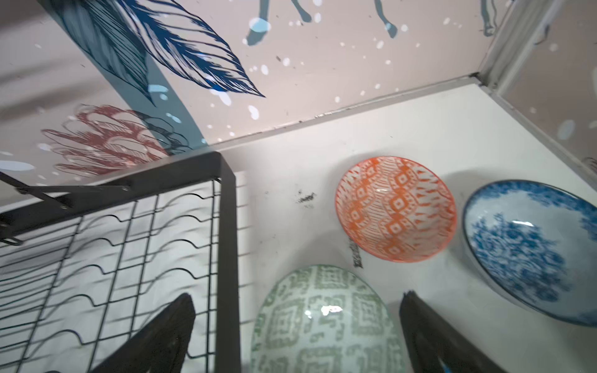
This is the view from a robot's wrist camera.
spatial distance the spot at pixel (474,204) to the spot at pixel (63,80) (meters):
0.572
the spot at pixel (474,204) depth (from camera) (meters):
0.213
range to the spot at pixel (142,69) (meters):
0.326
the spot at pixel (301,96) distance from viewpoint (meters):
0.397
the spot at pixel (300,52) camera range (meters):
0.342
Distance (the spot at pixel (142,69), the spot at pixel (55,80)) (meters):
0.127
the spot at pixel (55,80) depth (meters):
0.317
Distance (the spot at pixel (301,96), the spot at pixel (98,90)) (meters):
0.335
